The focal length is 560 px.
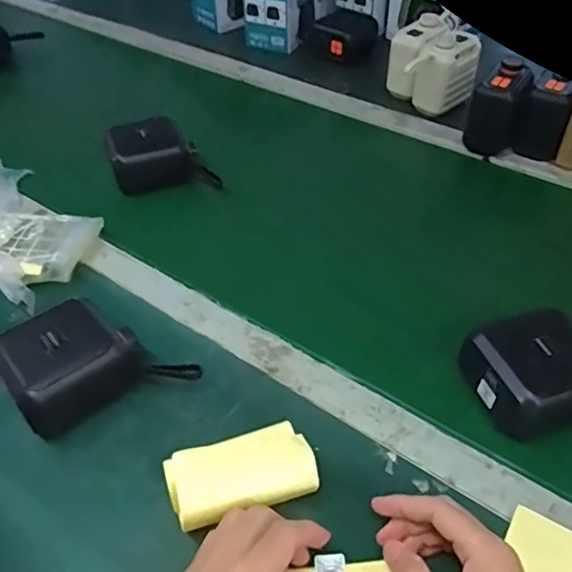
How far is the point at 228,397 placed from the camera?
0.468 m

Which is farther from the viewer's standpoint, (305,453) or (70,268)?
(70,268)

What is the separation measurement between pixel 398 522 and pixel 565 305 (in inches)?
21.55

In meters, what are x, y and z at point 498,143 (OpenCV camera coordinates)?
(0.275, -0.184, 0.716)

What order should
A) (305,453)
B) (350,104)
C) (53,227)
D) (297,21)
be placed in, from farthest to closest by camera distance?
(297,21) > (350,104) > (53,227) > (305,453)

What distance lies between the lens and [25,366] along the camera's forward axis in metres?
0.423

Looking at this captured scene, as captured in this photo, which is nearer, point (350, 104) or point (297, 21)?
point (350, 104)

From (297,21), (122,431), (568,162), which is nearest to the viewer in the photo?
(122,431)

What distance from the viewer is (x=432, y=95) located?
757mm

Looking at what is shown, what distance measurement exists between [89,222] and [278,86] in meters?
0.415

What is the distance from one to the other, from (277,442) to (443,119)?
22.70 inches

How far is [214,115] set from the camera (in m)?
1.094

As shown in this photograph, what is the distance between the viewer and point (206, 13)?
990 mm

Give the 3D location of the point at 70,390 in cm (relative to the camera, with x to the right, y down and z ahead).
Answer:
(-16.5, 8.0, 42.4)

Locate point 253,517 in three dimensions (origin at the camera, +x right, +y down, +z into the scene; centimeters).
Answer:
(-2.0, 14.4, 34.5)

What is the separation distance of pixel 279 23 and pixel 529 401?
0.751m

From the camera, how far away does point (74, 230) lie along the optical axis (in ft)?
1.915

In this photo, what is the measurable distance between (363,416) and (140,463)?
0.590 feet

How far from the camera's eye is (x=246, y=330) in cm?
52.1

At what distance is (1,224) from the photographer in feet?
1.893

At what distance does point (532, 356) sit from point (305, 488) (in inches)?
8.03

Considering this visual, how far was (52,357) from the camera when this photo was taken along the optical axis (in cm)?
43.0

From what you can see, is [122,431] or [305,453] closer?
[305,453]
